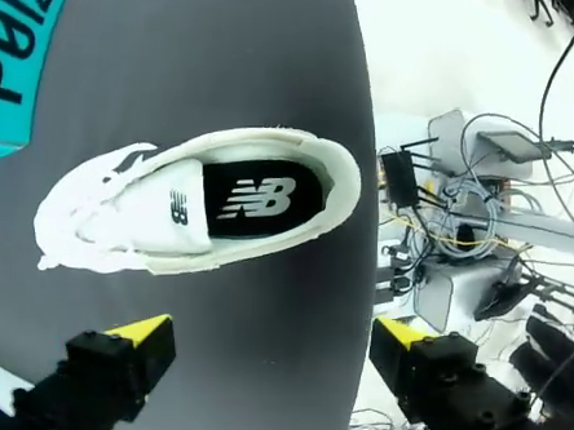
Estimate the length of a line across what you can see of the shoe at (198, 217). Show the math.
Real size ~ 8.3 cm
Edge pixels: (187, 141), (206, 269)
Size in pixels = sqrt((206 - 187)**2 + (269 - 141)**2) = 129 px
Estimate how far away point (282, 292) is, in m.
0.262
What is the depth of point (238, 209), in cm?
20.2
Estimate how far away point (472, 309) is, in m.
0.751
